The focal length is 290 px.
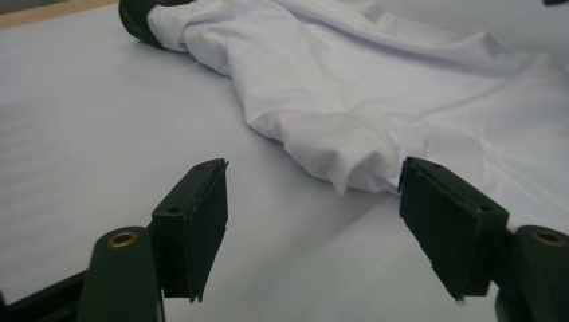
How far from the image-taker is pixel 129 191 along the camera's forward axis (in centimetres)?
16.8

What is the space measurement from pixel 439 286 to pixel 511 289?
0.084 meters

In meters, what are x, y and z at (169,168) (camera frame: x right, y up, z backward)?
(-0.071, -0.005, -0.178)

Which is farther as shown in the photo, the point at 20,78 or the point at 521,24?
the point at 521,24

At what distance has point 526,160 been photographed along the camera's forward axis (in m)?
0.183

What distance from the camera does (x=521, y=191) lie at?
16.9 centimetres

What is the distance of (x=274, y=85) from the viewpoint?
0.702 feet

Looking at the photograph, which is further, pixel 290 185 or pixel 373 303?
pixel 290 185

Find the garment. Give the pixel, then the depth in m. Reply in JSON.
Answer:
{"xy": [349, 142], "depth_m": 0.150}

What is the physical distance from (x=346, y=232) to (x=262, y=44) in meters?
0.162

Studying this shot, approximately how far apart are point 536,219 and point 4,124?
0.339 m

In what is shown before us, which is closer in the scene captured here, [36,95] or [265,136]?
[265,136]

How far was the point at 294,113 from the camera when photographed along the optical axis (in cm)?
18.9

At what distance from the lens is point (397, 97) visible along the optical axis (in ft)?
0.730

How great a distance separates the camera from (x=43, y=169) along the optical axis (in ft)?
0.578

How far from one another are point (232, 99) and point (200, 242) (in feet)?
0.523

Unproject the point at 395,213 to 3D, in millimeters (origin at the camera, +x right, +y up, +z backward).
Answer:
(60, -29, -160)

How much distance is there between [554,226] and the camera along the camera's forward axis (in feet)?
0.509
